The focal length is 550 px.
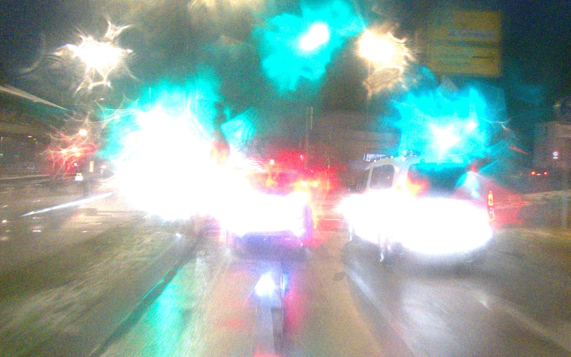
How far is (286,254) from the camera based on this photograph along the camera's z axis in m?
10.2

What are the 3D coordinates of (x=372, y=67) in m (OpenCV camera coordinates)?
(2.73, -3.34, 17.08)

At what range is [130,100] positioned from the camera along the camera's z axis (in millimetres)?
32209

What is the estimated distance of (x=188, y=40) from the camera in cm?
1880

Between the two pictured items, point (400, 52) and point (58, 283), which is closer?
point (58, 283)

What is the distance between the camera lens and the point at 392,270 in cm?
827

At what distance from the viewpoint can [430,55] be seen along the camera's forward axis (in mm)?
16626

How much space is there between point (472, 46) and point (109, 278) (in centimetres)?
1330

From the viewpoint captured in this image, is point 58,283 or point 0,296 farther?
point 58,283

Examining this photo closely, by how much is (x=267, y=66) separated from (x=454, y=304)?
53.1 meters

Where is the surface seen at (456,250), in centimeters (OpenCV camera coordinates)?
(259, 105, 825)

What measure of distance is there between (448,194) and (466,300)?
1.52 meters

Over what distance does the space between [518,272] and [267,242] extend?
4316mm

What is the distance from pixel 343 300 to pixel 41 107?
2844cm

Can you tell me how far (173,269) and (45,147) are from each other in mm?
29969

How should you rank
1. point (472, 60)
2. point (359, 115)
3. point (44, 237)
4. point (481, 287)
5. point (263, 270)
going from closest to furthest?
point (481, 287) < point (263, 270) < point (44, 237) < point (472, 60) < point (359, 115)

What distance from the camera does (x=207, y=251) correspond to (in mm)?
10543

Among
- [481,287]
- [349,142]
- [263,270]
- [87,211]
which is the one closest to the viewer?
[481,287]

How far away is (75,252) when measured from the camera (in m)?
9.45

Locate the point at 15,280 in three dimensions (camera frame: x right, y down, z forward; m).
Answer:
(-3.37, 1.22, 6.98)

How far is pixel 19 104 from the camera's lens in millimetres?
30236

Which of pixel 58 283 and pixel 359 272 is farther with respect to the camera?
pixel 359 272

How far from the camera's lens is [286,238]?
1015 cm
